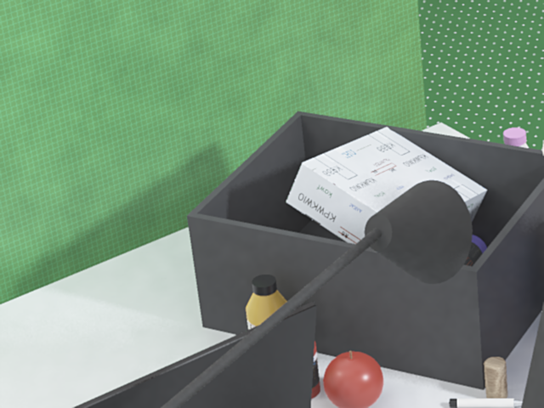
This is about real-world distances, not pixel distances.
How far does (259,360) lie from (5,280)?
0.626 metres

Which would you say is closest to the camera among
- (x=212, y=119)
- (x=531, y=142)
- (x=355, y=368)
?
(x=355, y=368)

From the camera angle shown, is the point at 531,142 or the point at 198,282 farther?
the point at 531,142

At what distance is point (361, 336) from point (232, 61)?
545 millimetres

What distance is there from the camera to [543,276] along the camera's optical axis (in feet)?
8.296

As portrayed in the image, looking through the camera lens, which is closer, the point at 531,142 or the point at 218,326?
the point at 218,326

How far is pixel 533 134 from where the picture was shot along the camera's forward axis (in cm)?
459.2

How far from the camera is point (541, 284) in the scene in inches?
99.40

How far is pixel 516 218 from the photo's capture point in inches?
95.27

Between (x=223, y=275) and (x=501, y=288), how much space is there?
362mm

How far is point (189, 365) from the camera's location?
217.2 centimetres

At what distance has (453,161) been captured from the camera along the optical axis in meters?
2.627

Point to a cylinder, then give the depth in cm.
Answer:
[495, 378], 236.4 cm

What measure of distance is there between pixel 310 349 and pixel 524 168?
46.1 cm

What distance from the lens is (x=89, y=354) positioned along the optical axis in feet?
8.412

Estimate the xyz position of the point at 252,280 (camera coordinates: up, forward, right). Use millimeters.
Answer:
(-96, 2506, -25)

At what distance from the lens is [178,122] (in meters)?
2.815

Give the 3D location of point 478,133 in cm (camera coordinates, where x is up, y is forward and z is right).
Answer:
(16.4, 462.3, 48.2)
